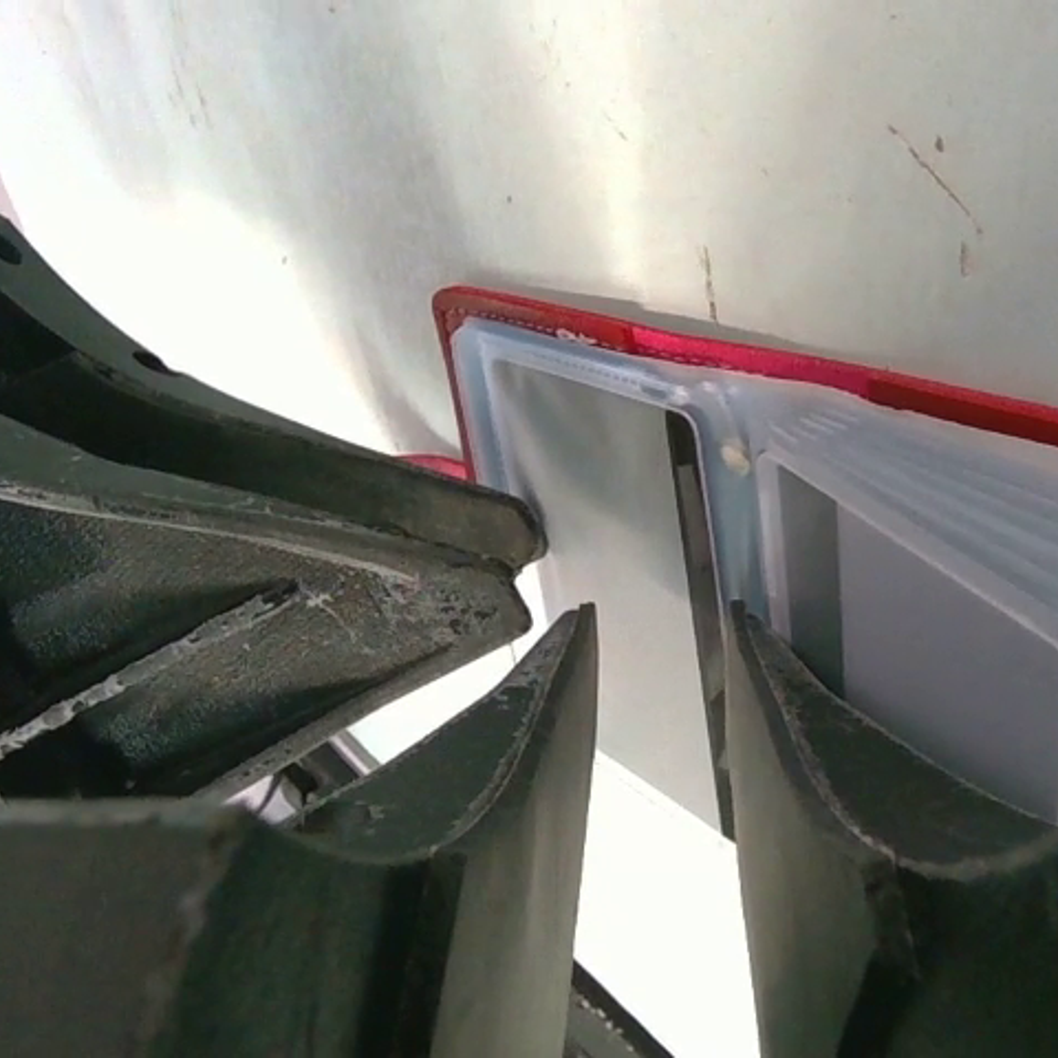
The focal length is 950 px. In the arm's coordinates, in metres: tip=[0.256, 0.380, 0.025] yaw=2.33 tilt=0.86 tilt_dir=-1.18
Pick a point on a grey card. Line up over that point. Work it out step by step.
Grey card: at (611, 488)
Where the gripper would land: (691, 617)
Offset right in the image: about -0.021 m
Offset up in the image: about 0.014 m
Image right, in the arm's axes = (cos(yaw), sin(yaw)) = (cos(2.33), sin(2.33)) = (-0.688, 0.725)
Image up, in the arm's axes = (-sin(yaw), cos(yaw)) = (-0.725, -0.688)
Move = offset right * image right + offset up * image up = -0.021 * (-0.688, 0.725) + 0.014 * (-0.725, -0.688) = (0.004, -0.025) m
Goal = tip + move = (0.256, 0.380) + (0.004, -0.025) = (0.260, 0.355) m
Length of the move = sqrt(0.004^2 + (-0.025)^2) = 0.025 m
Lined up before moving (within 0.02 m)? 0.025 >= 0.02, so no
